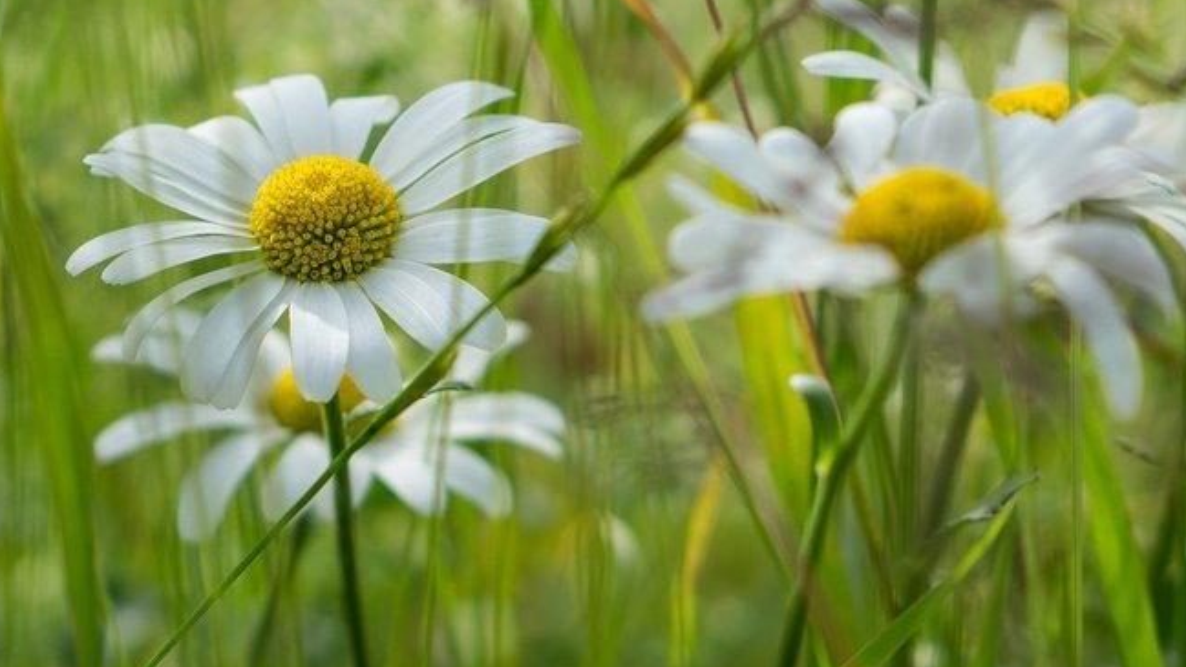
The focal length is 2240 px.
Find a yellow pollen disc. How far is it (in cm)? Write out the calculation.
Location: (920, 216)
Endpoints: (839, 227), (998, 205)
Size in the image = √((998 - 839)² + (227 - 205)²) = 161 px
Real size ≈ 1.4 cm
Distance from the camera = focal length · real size / size in the image = 2240 · 1.4 / 161 = 19.5 cm
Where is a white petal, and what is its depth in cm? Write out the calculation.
Location: (761, 264)
Endpoints: (644, 300), (894, 258)
Size in the image = √((894 - 644)² + (300 - 258)²) = 254 px
Real size ≈ 2.1 cm
Distance from the camera = focal length · real size / size in the image = 2240 · 2.1 / 254 = 18.5 cm
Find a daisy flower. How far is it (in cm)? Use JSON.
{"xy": [934, 218], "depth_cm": 19.7}
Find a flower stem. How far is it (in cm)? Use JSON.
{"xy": [801, 625], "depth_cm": 19.0}
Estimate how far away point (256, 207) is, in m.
0.242
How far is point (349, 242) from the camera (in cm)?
23.9
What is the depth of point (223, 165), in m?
0.241
